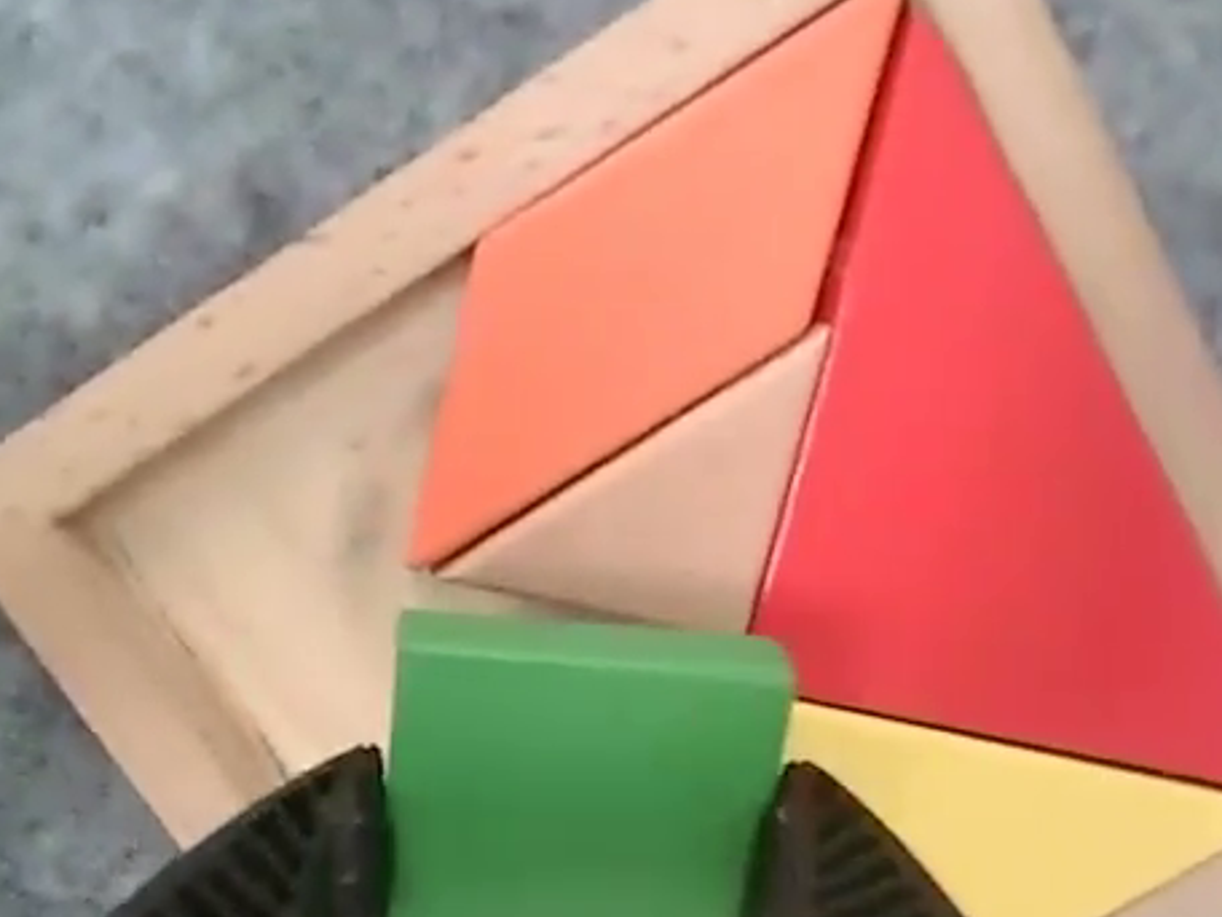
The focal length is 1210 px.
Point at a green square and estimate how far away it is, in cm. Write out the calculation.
Position in the image: (585, 768)
Edge pixels: (386, 789), (763, 816)
Size in the image = √((763 - 386)² + (816 - 789)²) = 378 px
Real size ≈ 3.6 cm
Depth = focal length · real size / size in the image = 1210 · 3.6 / 378 = 11.5 cm
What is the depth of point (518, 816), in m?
0.118
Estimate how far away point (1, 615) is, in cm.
14.0
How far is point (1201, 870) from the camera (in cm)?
14.2
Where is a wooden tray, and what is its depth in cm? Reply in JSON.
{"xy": [266, 293], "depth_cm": 12.4}
